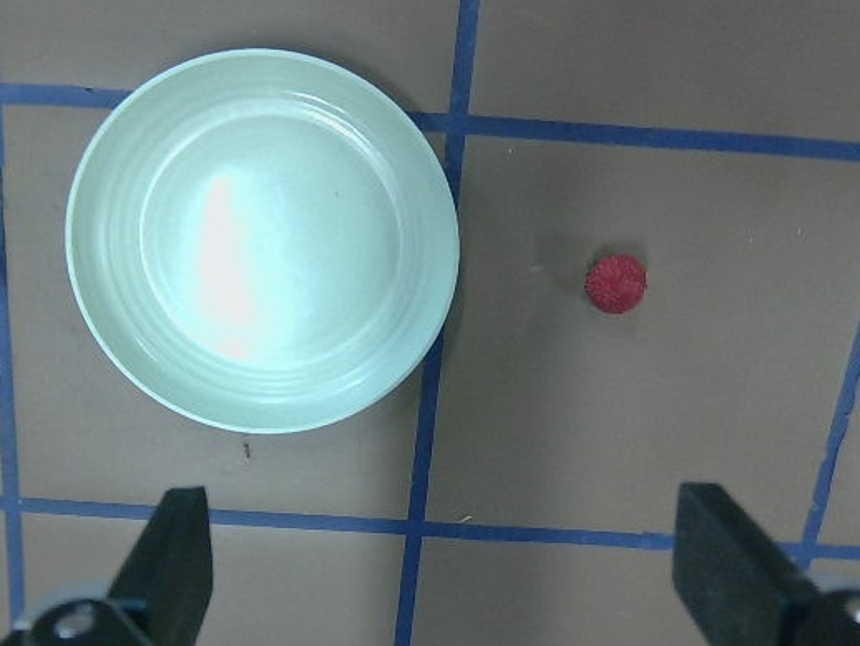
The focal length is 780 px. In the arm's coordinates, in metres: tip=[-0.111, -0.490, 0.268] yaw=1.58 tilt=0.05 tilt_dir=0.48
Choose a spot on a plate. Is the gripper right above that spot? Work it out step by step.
Plate: pixel (263, 243)
Spot straight below the gripper: (405, 269)
Error right in the picture ≈ -0.075 m
Error up in the picture ≈ 0.015 m
Picture right, in the arm's axes = (cos(yaw), sin(yaw)) = (cos(1.58), sin(1.58)) = (-0.009, 1.000)
Picture up, in the arm's axes = (-sin(yaw), cos(yaw)) = (-1.000, -0.009)
Move = error right * picture right + error up * picture up = -0.075 * (-0.009, 1.000) + 0.015 * (-1.000, -0.009) = (-0.014, -0.075) m
Goal = tip + move = (-0.111, -0.490) + (-0.014, -0.075) = (-0.125, -0.565) m
Distance to move = sqrt((-0.014)^2 + (-0.075)^2) = 0.076 m
Lined up (within 0.02 m)? 0.076 >= 0.02, so no
